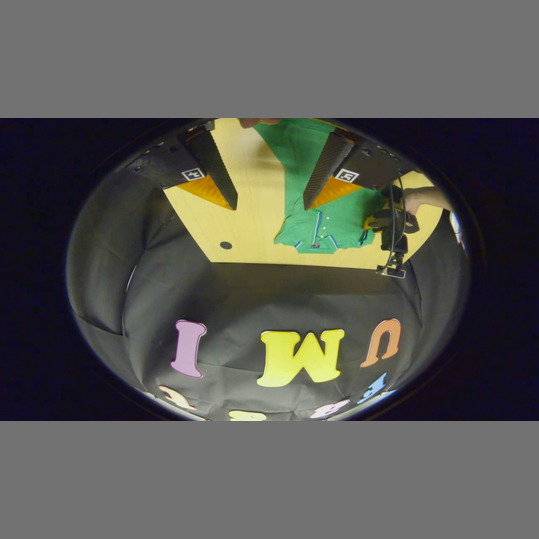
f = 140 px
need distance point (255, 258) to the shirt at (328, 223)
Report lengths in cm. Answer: 36.5
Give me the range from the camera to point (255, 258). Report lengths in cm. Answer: 62.2
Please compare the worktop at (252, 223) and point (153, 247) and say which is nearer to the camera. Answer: worktop at (252, 223)
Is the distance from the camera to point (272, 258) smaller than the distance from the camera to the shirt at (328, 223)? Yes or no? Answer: no
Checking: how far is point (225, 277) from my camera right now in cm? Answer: 59.5
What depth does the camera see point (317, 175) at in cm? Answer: 8.7
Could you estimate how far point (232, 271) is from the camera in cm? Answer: 62.5
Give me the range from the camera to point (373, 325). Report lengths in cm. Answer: 42.8
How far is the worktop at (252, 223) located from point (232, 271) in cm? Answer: 29.8
